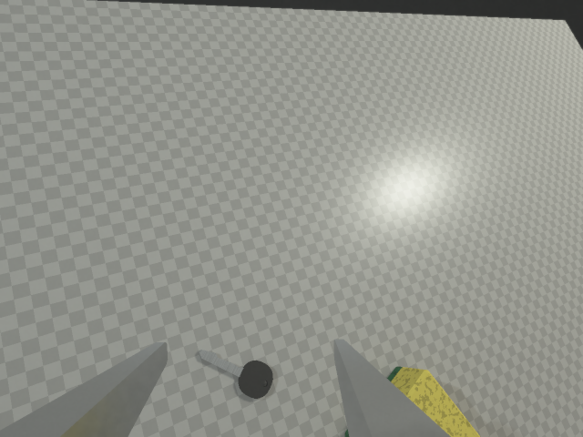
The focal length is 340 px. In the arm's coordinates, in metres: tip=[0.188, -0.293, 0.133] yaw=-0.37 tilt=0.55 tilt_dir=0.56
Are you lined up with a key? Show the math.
Key: at (245, 374)
Spot straight below the gripper: (214, 344)
Gap right in the image ≈ 0.020 m
Gap up in the image ≈ -0.018 m
Image right, in the arm's axes = (cos(yaw), sin(yaw)) = (cos(-0.37), sin(-0.37)) = (0.932, -0.362)
Image up, in the arm's axes = (-sin(yaw), cos(yaw)) = (0.362, 0.932)
Move = gap right × image right + gap up × image up = 0.020 × (0.932, -0.362) + (-0.018) × (0.362, 0.932) = (0.012, -0.024) m
Goal = tip + move = (0.188, -0.293) + (0.012, -0.024) = (0.200, -0.317) m
Length of the move = √(0.012² + (-0.024)²) = 0.027 m
Lined up (within 0.02 m)? 0.027 ≥ 0.02, so no
